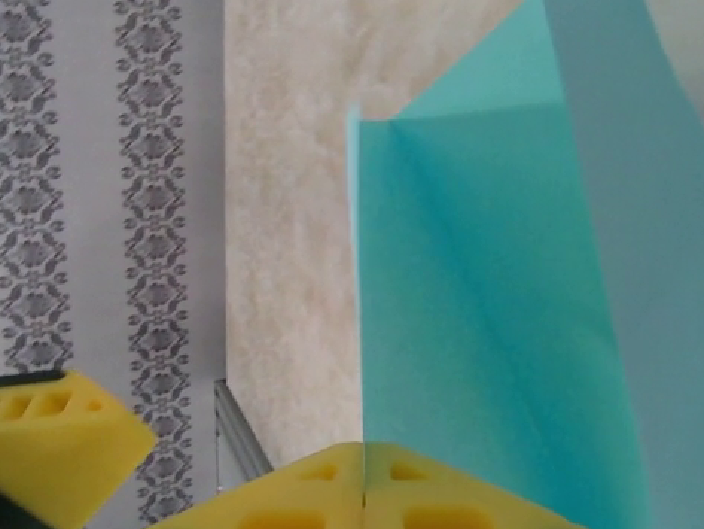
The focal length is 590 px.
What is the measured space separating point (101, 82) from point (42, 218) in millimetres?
158

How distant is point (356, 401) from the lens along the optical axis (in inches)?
13.94

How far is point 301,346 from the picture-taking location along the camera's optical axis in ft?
1.44

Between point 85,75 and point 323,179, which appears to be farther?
point 85,75

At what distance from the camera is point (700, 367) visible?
13.6 centimetres

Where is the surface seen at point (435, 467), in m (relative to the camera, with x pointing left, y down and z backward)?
(-0.011, 0.028, -0.080)

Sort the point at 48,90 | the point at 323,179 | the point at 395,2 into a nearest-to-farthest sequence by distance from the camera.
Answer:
the point at 395,2
the point at 323,179
the point at 48,90

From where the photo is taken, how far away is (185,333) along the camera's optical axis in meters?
0.72

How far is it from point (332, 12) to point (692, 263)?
0.28 m

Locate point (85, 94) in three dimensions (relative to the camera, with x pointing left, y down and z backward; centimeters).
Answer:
(28.3, -18.0, -61.9)

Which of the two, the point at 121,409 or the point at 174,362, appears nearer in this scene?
the point at 121,409

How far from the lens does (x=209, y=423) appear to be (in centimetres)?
75.6

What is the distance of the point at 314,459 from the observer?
0.08 m

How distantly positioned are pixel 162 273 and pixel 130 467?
55.1cm

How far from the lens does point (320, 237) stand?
0.39 m

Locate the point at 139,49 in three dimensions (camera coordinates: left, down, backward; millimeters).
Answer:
(231, -232, -630)

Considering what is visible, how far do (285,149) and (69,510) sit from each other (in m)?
0.32

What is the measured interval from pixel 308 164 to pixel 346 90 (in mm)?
74

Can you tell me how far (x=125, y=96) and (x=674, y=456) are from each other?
0.63 m

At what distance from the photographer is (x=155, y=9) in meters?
0.63

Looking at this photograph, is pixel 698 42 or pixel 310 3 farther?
pixel 310 3

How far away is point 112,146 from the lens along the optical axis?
0.64 meters

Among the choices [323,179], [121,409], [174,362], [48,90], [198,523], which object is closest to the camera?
[198,523]
